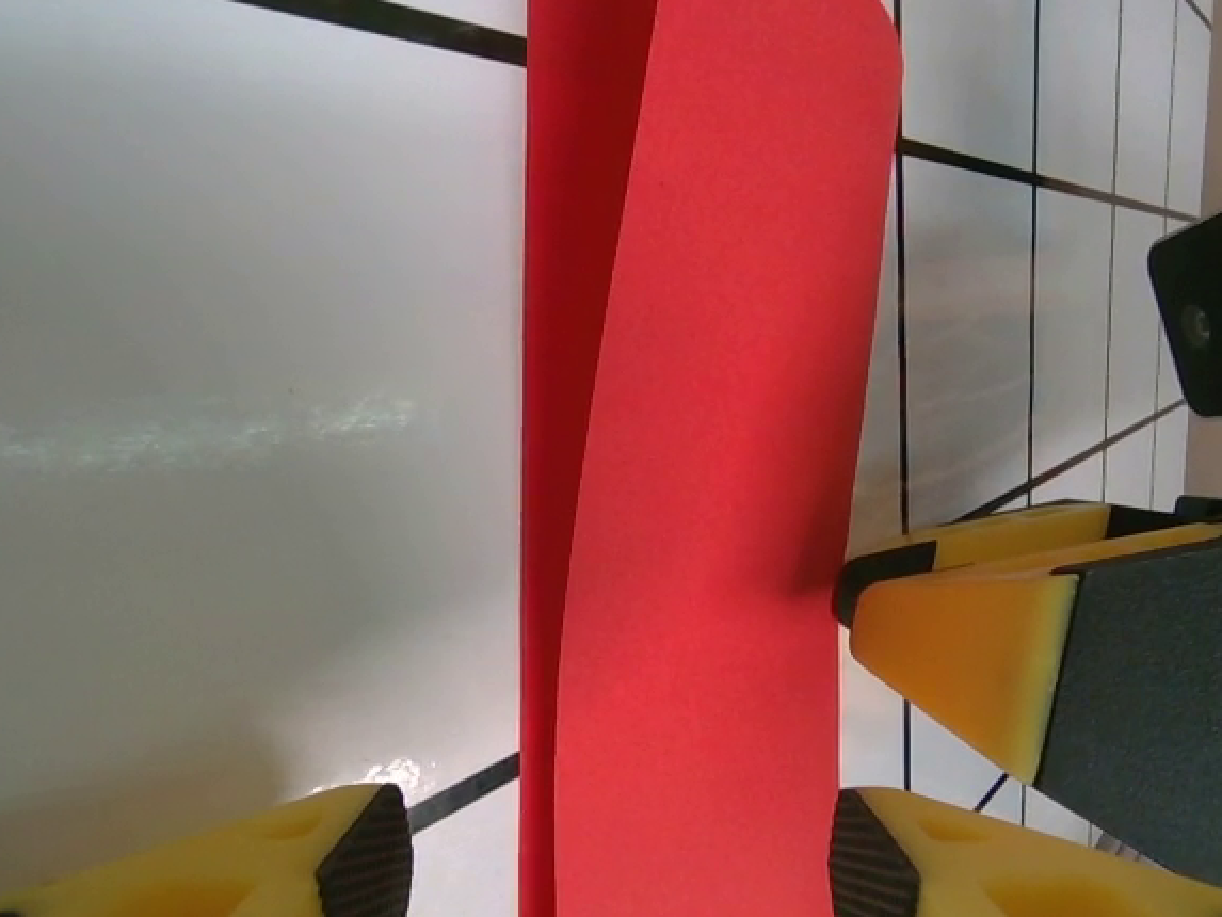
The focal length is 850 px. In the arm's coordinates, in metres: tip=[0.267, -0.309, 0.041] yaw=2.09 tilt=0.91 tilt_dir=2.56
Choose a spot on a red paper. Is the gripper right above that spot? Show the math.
Red paper: at (704, 278)
Going straight down, the gripper lands at: (442, 753)
Offset right in the image ≈ 0.055 m
Offset up in the image ≈ 0.071 m
Image right, in the arm's axes = (cos(yaw), sin(yaw)) = (cos(2.09), sin(2.09)) = (-0.496, 0.868)
Image up, in the arm's axes = (-sin(yaw), cos(yaw)) = (-0.868, -0.496)
Move = offset right · image right + offset up · image up = 0.055 · (-0.496, 0.868) + 0.071 · (-0.868, -0.496) = (-0.089, 0.013) m
Target = tip + move = (0.267, -0.309) + (-0.089, 0.013) = (0.178, -0.296) m
Length of the move = √((-0.089)² + 0.013²) = 0.090 m
Lined up (within 0.02 m)? 0.090 ≥ 0.02, so no
